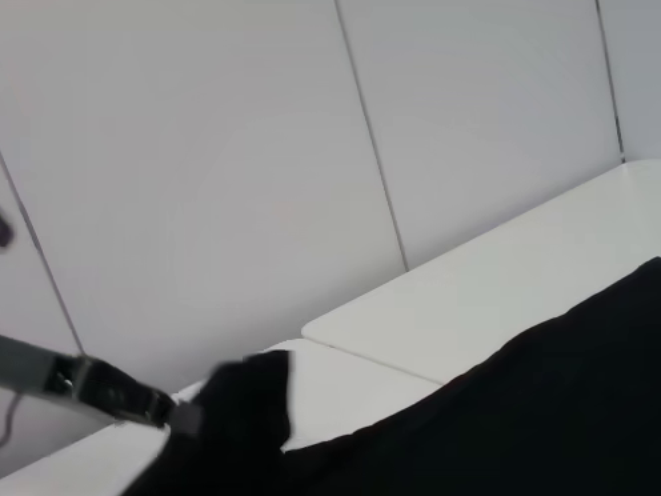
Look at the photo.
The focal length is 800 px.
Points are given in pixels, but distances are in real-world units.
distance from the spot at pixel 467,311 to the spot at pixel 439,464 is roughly twenty-seven centimetres
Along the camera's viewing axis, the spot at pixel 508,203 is one hundred six centimetres out.
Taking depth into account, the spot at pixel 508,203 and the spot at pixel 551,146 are ten centimetres apart.
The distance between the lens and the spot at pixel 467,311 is eighty centimetres.
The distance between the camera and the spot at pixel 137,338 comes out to eighty-five centimetres.
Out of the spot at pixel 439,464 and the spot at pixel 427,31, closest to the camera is the spot at pixel 439,464.
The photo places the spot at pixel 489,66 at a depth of one hundred one centimetres.
